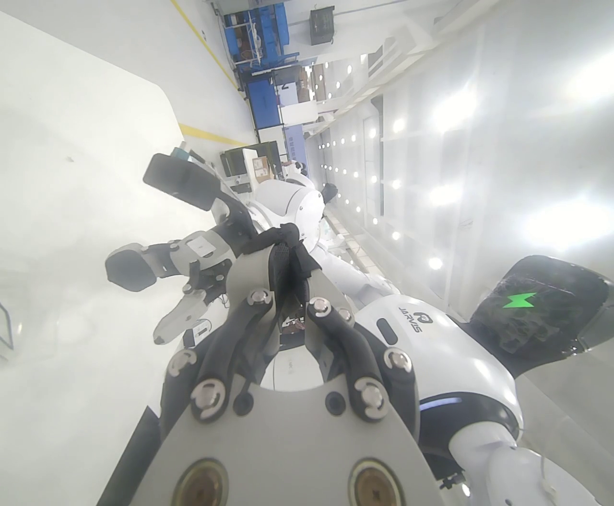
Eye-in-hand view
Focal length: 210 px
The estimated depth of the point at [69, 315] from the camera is 298 mm.
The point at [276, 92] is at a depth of 5539 mm.
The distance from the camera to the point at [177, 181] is 170 mm.
